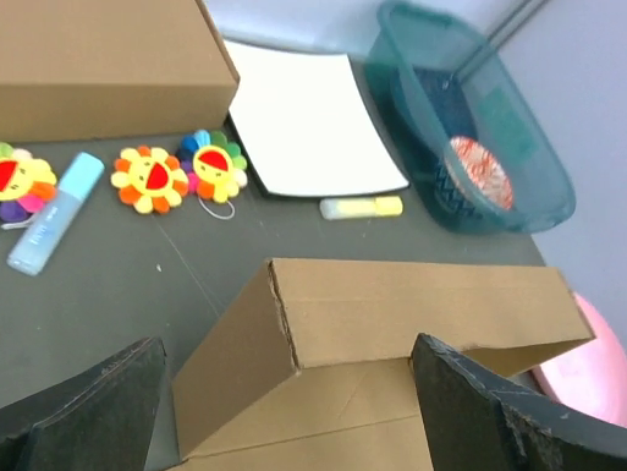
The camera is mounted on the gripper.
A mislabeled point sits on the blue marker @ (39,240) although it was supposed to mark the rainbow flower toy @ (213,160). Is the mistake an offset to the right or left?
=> left
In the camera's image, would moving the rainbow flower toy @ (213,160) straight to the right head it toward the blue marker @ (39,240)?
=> no
